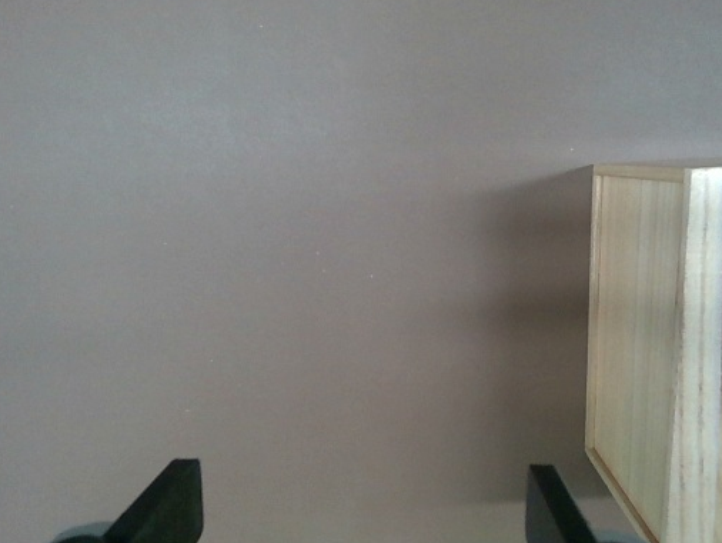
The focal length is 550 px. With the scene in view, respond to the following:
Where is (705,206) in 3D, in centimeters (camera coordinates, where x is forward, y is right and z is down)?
(38.9, 25.3, -4.8)

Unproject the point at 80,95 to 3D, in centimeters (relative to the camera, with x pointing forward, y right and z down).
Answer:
(62.3, -30.3, -19.1)

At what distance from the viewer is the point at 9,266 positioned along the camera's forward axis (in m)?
0.667

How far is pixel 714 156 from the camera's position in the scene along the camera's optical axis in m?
0.586

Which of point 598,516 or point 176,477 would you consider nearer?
point 176,477

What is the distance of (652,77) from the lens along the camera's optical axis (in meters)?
0.576

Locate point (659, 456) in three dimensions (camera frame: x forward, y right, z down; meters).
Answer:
(0.457, 0.260, 0.161)

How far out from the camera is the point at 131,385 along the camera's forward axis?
68.5 centimetres

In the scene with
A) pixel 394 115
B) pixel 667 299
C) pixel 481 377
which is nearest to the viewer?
pixel 667 299

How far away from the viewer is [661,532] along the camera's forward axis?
0.452m

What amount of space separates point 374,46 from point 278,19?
10.4cm

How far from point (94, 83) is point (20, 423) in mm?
421

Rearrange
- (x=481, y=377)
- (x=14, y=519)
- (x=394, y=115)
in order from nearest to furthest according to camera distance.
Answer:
1. (x=394, y=115)
2. (x=481, y=377)
3. (x=14, y=519)

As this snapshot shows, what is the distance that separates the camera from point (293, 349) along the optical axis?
2.174 ft

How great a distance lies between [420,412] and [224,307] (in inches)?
10.41

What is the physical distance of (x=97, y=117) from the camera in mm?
627

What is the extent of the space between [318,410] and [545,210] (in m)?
0.357

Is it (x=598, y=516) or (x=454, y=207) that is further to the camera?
(x=598, y=516)

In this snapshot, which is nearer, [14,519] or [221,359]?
[221,359]

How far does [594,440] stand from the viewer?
642mm

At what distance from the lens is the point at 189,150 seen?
0.627m

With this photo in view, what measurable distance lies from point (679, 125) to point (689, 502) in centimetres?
39.0

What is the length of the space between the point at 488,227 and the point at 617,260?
14.3 centimetres
